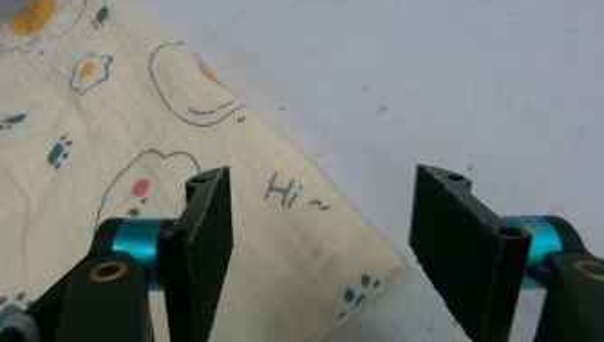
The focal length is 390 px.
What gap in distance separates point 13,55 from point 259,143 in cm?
20.9

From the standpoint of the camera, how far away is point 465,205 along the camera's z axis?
8.0 centimetres

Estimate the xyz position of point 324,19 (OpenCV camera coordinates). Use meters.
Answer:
(0.011, -0.078, 0.205)

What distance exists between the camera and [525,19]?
0.177 m

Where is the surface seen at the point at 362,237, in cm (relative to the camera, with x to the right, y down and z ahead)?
(2.1, 2.3, 13.6)

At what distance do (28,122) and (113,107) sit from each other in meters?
0.056

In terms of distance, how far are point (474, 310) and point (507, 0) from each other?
0.532 ft

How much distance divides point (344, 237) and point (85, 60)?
0.194 m

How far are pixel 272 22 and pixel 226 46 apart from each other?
0.027 meters

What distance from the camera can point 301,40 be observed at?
20.0 cm

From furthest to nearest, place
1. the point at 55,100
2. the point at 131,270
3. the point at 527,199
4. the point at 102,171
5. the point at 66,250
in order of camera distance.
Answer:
1. the point at 55,100
2. the point at 102,171
3. the point at 66,250
4. the point at 527,199
5. the point at 131,270

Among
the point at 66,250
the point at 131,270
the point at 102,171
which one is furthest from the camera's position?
the point at 102,171

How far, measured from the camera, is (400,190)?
0.145m

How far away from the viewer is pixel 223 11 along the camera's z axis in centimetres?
22.6

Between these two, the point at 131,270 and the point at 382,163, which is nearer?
the point at 131,270

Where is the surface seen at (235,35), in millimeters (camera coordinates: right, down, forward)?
(-36, -73, 213)

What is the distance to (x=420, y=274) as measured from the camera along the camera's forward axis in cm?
12.7

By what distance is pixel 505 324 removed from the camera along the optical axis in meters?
0.073

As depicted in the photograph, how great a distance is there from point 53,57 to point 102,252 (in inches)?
8.87

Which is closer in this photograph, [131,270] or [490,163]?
[131,270]

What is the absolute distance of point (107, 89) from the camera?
0.691 ft

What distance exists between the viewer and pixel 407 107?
0.164 m

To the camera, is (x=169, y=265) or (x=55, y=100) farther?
(x=55, y=100)
